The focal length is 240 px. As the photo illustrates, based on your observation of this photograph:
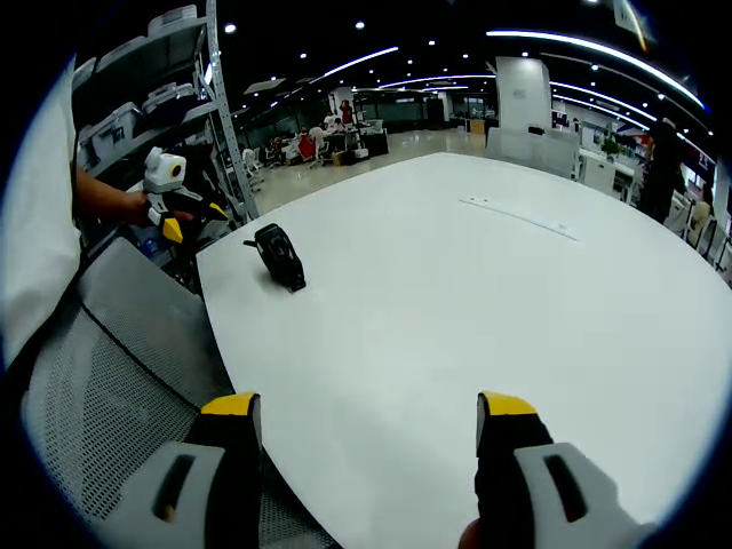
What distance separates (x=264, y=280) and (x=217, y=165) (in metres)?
1.36

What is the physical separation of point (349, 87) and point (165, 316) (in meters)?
6.96

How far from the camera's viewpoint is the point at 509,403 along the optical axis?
86 millimetres

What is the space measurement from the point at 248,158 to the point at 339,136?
190.6 cm

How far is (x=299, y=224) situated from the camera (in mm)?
551

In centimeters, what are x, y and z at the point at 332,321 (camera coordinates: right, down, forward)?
(-4.7, 4.8, 29.4)

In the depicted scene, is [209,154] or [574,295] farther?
[209,154]

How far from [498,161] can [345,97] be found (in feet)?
20.11

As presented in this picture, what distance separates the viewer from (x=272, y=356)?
0.26m

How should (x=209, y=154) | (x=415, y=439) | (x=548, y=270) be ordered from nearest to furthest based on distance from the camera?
(x=415, y=439), (x=548, y=270), (x=209, y=154)

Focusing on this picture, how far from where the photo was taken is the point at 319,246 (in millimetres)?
450

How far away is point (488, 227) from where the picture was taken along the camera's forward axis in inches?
16.62

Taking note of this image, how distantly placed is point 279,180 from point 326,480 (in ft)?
16.00

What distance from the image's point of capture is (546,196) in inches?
21.04

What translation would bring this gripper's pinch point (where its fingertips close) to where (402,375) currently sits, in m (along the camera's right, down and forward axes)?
(0.027, 0.029, 0.099)

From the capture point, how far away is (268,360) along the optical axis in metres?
0.26

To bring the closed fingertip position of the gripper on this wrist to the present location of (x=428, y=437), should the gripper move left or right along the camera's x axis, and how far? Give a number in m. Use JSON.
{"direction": "right", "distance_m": 0.045}

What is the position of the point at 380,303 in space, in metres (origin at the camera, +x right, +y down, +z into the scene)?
(0.012, 0.026, 0.307)

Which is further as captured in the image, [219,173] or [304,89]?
[304,89]

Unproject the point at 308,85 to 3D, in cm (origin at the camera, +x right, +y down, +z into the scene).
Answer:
(-162.6, -517.4, 459.0)

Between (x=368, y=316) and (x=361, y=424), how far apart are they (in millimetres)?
135

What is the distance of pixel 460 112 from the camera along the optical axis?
200.76 inches

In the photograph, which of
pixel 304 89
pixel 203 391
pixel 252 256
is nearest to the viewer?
pixel 203 391

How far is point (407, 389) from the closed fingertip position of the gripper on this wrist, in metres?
0.10

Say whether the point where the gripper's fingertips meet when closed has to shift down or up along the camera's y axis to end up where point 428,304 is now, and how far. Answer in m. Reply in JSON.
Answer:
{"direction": "up", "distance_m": 0.035}

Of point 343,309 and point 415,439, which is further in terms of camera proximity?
point 343,309

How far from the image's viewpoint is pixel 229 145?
816 millimetres
